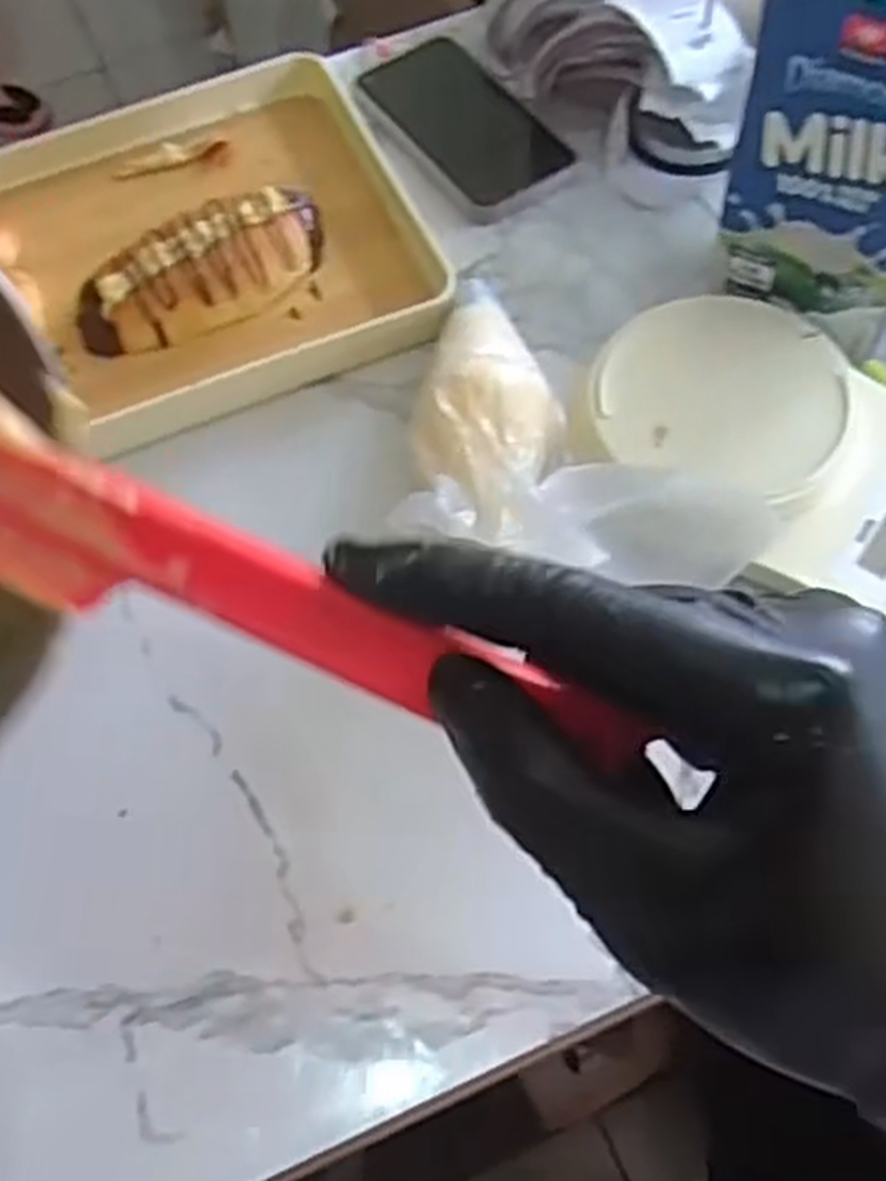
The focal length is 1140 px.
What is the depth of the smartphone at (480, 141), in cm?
69.0
